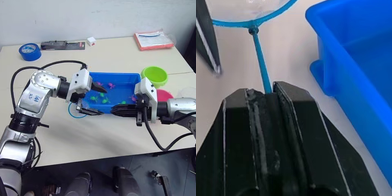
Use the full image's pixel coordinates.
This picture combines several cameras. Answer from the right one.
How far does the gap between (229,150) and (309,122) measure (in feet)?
0.065

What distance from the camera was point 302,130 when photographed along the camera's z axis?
6.8 cm

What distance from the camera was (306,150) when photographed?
0.211 feet

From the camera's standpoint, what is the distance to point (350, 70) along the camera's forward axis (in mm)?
221

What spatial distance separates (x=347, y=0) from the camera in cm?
25.9

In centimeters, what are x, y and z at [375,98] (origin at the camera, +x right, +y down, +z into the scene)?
(5.3, 0.0, 20.9)

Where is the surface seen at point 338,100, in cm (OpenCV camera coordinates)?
(4.0, 0.2, 28.7)

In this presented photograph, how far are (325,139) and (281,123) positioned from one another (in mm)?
11

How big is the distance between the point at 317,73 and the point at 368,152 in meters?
0.085

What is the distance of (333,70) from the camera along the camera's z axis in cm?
25.5

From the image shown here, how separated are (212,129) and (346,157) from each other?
0.099ft

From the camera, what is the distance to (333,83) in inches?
10.59

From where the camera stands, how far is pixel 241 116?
7.1 centimetres

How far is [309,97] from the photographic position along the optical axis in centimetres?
7.9

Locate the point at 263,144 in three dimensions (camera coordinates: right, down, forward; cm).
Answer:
(-0.7, 1.0, 6.7)

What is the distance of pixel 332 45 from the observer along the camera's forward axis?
23.1cm
